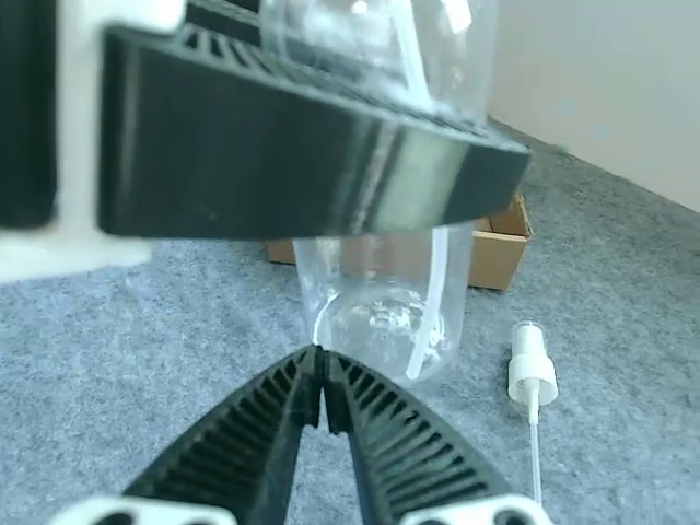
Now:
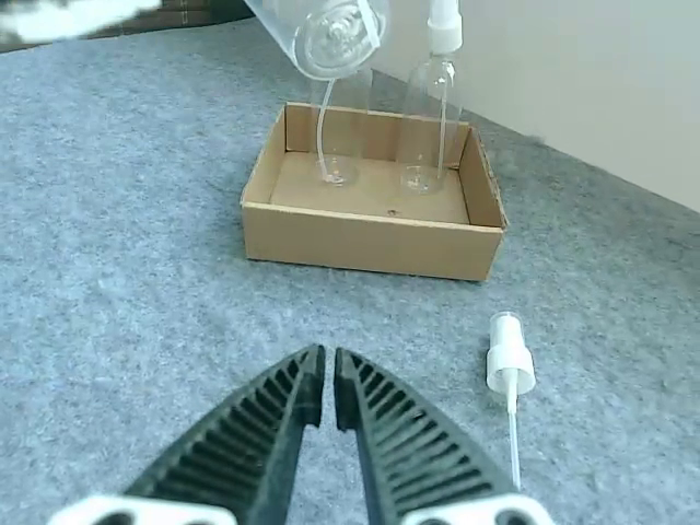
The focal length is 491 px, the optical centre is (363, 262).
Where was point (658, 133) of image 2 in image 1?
[685, 145]
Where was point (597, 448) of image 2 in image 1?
[620, 463]
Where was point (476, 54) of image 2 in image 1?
[500, 61]
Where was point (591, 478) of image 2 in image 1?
[613, 492]
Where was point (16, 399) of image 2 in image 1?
[44, 394]
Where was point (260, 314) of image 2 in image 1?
[282, 317]
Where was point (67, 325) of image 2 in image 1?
[94, 322]
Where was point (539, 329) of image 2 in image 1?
[561, 340]
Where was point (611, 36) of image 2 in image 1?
[639, 46]
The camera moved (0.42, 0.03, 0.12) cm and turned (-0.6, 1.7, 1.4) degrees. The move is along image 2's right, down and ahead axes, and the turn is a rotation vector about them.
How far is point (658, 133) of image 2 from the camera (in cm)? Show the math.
Same point in image 1: (685, 145)
Lens distortion: small
Without the rotation = (685, 145) rotated by (0.6, -1.7, -1.4) degrees = (662, 134)
Disparity in x = 662 - 658 = 4 px, too small to triangulate
Depth by eye ≈ 41.0 cm
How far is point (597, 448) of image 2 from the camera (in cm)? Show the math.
Same point in image 1: (620, 463)
Lens distortion: small
Without the rotation = (620, 463) rotated by (0.6, -1.7, -1.4) degrees = (605, 448)
Disparity in x = 605 - 597 = 8 px, too small to triangulate
Depth by eye ≈ 23.1 cm
